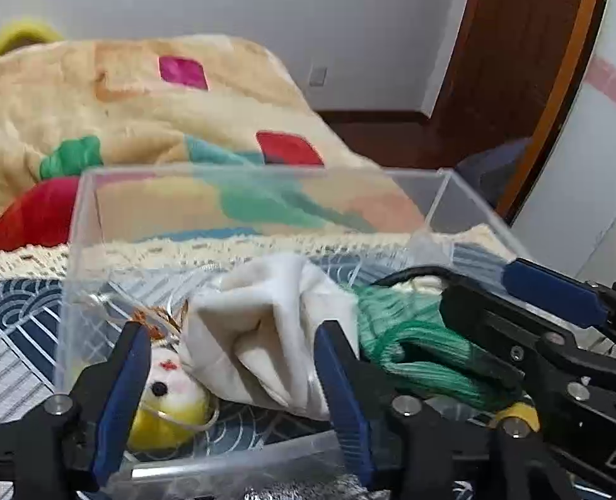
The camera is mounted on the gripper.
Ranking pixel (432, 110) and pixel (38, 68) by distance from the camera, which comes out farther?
pixel (432, 110)
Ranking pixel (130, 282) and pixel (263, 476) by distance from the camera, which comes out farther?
pixel (130, 282)
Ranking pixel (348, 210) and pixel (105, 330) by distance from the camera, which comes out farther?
pixel (348, 210)
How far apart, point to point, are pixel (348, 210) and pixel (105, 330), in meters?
0.182m
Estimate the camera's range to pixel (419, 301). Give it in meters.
0.179m
